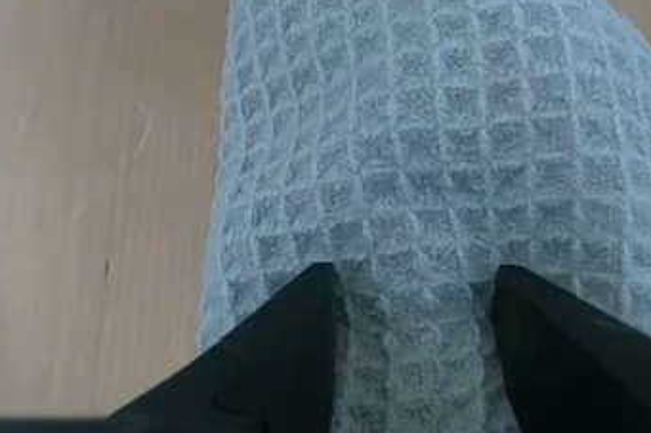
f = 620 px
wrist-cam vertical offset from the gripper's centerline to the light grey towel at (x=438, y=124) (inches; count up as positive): 1.2
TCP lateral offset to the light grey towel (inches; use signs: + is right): 0.2
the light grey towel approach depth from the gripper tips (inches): 0.3
